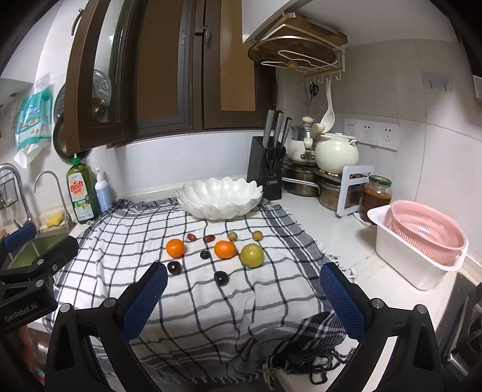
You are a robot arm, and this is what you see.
The green fruit at pixel (251, 255) is approximately 49 millimetres in width.
The image puts the striped cloth at a depth of 246 millimetres.
Between the white scalloped bowl and the green fruit at pixel (251, 255), the one closer to the camera is the green fruit.
